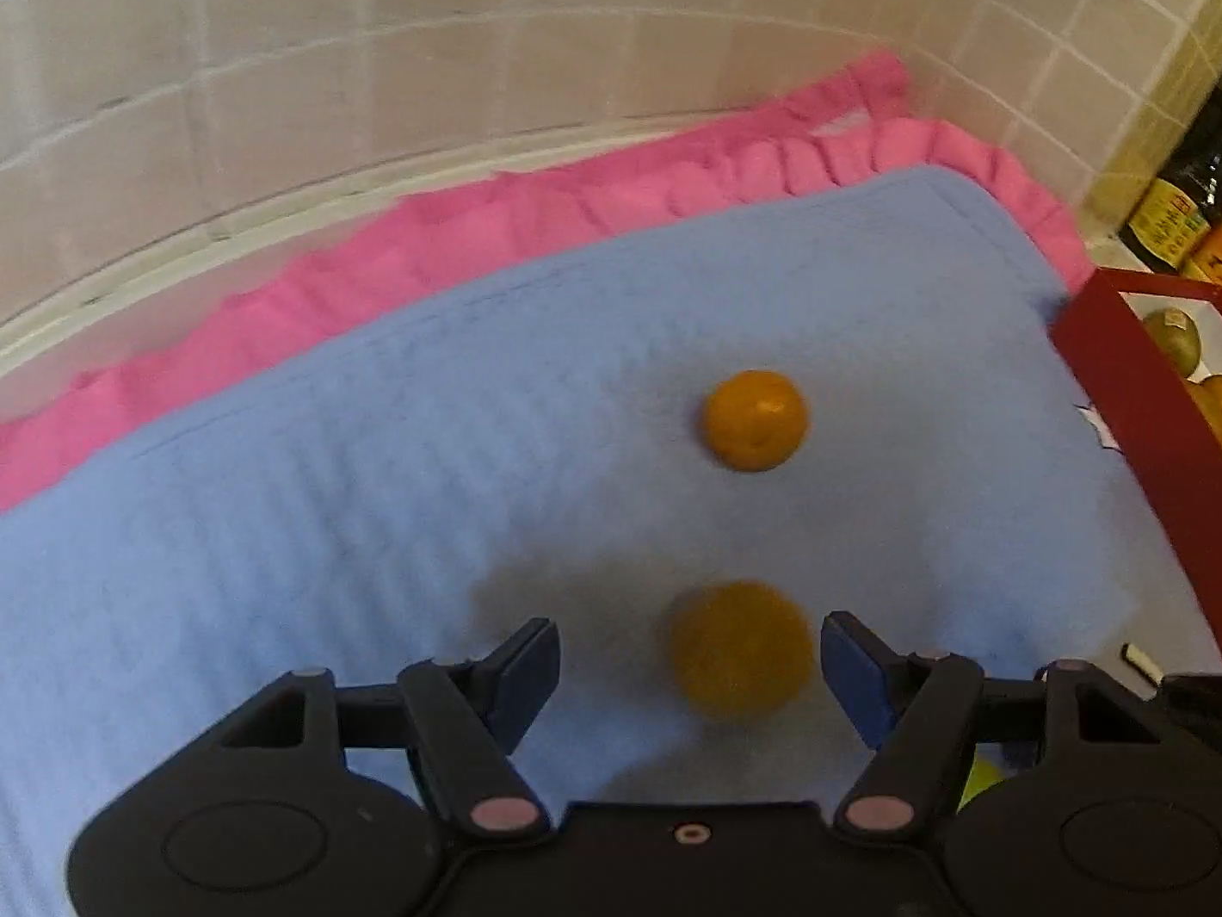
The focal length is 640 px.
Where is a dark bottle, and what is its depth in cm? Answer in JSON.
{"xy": [1192, 201], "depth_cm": 45.4}
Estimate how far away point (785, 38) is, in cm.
35.0
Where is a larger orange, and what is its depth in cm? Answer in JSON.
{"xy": [739, 659], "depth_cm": 17.2}
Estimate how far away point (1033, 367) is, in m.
0.355
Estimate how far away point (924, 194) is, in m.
0.415
